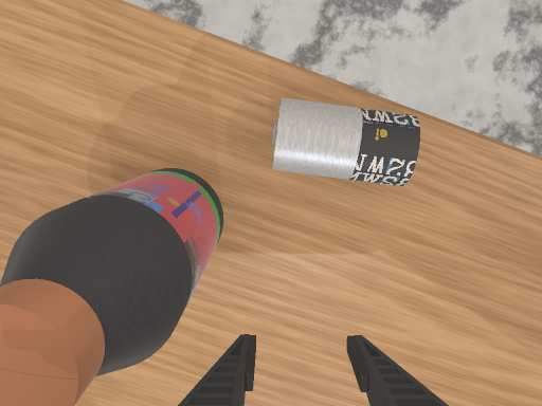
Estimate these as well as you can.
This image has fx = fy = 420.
What depth would a depth sensor at the camera report for the point at (381, 75)? [meters]
1.05 metres
The bottle near (102, 283) is how far from the camera? [meters]
0.10 metres
Is the battery near (345, 142) less than 0.13 metres away from where the picture was taken?
No
between the point at (378, 43) and the point at (124, 376) which is further from camera
The point at (378, 43)
Which is closer to where the photo was taken from, the point at (538, 130) or the point at (52, 144)?
The point at (52, 144)
